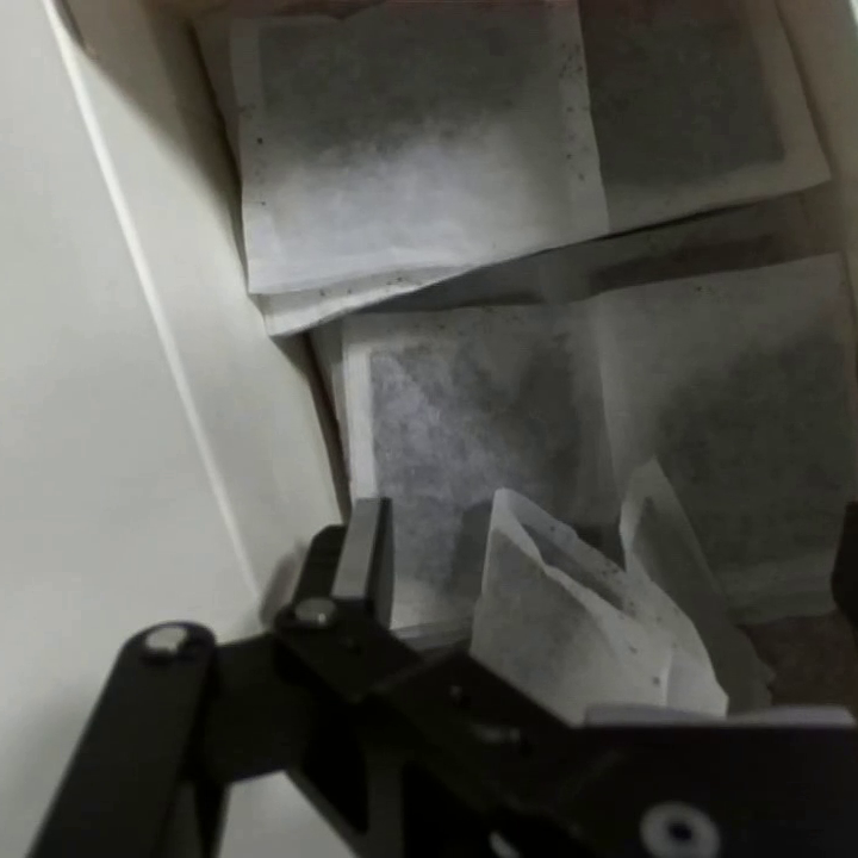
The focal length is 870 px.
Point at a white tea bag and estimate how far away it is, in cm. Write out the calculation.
Location: (417, 135)
Opposite edges: (240, 159), (590, 124)
Apparent span = sqrt((590 - 240)^2 + (159 - 124)^2) = 352 px
True span ≈ 7.9 cm
Depth = focal length * true span / apparent span = 870 * 7.9 / 352 = 19.5 cm
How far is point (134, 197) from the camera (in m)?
0.15
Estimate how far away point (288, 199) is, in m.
0.20
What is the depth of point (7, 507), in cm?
15.5
